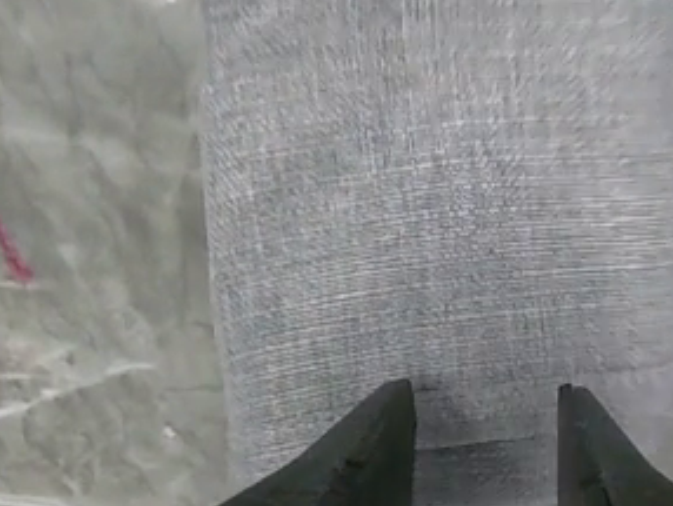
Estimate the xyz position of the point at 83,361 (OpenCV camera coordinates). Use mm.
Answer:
(-50, 22, 200)

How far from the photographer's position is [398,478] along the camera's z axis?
138 mm

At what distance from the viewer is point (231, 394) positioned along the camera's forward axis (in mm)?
174

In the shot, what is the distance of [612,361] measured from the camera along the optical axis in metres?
0.164

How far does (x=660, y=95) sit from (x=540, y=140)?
0.023 metres

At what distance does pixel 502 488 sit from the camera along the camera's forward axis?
0.559 feet

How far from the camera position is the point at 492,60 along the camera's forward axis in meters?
0.161

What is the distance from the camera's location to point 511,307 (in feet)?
0.539

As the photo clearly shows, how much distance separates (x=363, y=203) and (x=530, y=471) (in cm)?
5.9

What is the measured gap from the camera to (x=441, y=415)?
0.547 feet

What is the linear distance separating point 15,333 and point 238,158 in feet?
0.215

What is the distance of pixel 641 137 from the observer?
0.161m

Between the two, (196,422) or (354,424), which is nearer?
(354,424)

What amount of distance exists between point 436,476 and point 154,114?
3.41 inches

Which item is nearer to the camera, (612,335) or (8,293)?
(612,335)

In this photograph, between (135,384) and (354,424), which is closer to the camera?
(354,424)

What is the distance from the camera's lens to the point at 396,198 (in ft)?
0.540

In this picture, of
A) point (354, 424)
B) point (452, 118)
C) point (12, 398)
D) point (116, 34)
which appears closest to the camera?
point (354, 424)

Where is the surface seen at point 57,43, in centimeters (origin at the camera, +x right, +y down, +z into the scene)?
(-5.0, -3.9, 18.5)

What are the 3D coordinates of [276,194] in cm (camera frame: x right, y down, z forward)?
(-1.0, -1.0, 16.7)

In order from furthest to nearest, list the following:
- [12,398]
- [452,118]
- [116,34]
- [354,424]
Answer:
[12,398]
[116,34]
[452,118]
[354,424]

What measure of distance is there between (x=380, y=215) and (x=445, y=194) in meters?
0.012

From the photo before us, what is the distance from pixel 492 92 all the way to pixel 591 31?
0.81 inches
